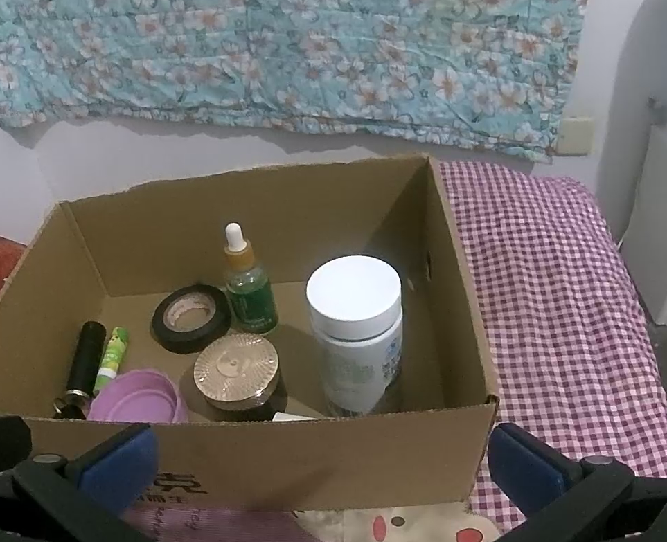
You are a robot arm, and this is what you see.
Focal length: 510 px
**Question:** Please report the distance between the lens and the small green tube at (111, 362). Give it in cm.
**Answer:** 37.6 centimeters

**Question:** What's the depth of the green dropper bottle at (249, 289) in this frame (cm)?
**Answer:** 36.7 centimeters

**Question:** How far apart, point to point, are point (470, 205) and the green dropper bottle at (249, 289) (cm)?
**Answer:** 24.0 centimeters

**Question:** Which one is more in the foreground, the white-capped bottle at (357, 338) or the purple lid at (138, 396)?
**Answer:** The white-capped bottle

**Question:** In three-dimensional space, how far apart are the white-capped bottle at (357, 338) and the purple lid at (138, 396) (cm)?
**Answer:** 18.7 centimeters

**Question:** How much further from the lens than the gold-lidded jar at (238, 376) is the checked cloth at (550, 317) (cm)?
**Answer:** 6.5 centimeters

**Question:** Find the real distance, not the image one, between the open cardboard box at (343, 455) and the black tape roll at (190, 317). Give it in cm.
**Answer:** 22.6 centimeters

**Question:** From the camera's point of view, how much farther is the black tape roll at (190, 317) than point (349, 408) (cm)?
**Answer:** 10.5 centimeters

